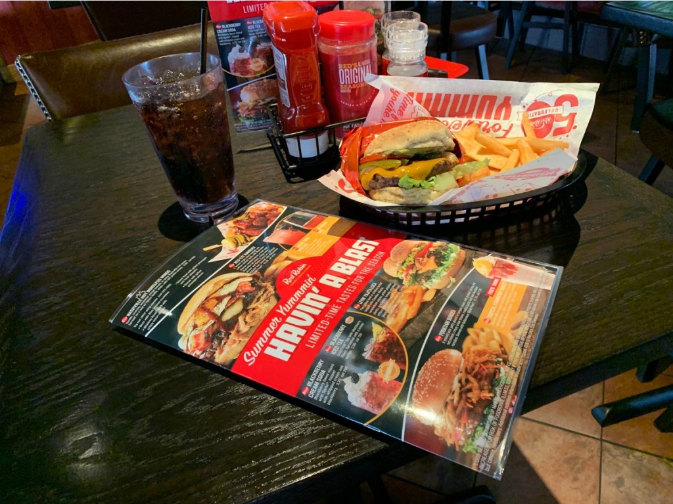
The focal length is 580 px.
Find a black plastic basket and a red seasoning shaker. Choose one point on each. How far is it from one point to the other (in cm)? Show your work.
Black plastic basket: pixel (477, 207), depth ~ 49.3 cm
Red seasoning shaker: pixel (347, 63), depth ~ 58.8 cm
Offset across the image ~ 18.9 cm
Depth offset = 58.8 - 49.3 = 9.5 cm
Distance = sqrt(offset across the image**2 + depth offset**2) = sqrt(18.9**2 + 9.5**2) = 21.2 cm
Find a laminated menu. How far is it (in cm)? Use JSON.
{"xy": [359, 325], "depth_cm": 42.5}
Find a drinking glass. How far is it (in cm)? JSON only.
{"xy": [188, 130], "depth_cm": 51.8}
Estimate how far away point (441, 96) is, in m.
0.60
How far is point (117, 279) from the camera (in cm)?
50.6
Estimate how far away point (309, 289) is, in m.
0.46
